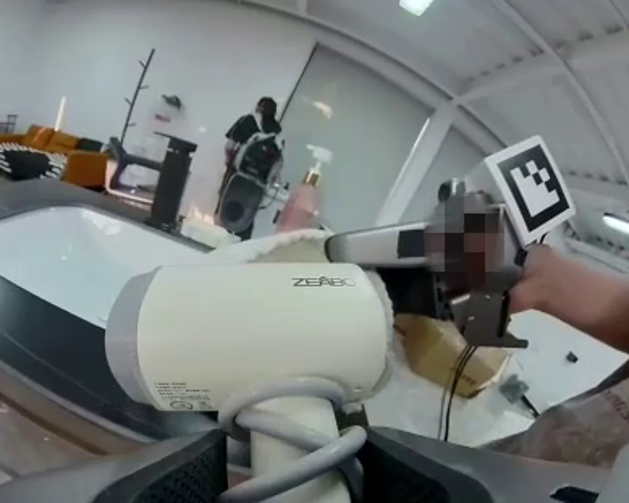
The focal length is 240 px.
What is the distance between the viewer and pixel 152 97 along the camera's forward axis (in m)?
2.406

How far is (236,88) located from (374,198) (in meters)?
2.134

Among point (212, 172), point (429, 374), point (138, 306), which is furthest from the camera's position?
point (212, 172)

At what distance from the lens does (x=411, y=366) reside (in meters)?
2.018

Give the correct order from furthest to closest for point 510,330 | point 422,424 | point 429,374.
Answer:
1. point 429,374
2. point 422,424
3. point 510,330

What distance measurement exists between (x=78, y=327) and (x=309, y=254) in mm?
222

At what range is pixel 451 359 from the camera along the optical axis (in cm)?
197.9

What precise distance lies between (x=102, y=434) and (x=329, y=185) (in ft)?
10.708

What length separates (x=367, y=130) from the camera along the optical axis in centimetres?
306.1

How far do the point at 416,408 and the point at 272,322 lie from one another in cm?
215.0

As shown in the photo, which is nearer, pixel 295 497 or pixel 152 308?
pixel 295 497

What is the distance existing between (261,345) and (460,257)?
0.149 metres

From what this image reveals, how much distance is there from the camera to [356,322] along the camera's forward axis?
0.280 feet

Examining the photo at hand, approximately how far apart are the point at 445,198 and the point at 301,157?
10.062 feet

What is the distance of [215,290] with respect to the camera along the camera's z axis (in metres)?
0.087

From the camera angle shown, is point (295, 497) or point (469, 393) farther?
point (469, 393)

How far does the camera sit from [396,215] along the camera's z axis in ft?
10.829

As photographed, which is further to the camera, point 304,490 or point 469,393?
point 469,393

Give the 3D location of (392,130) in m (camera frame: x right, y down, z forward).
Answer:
(0.991, -1.569, 3.087)

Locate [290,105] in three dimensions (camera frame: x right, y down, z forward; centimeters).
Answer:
(-25.5, -176.9, 286.7)

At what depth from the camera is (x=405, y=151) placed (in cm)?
317.3

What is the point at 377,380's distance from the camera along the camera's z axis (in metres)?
0.087

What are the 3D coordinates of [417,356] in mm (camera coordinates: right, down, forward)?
(960, 908, 2009)
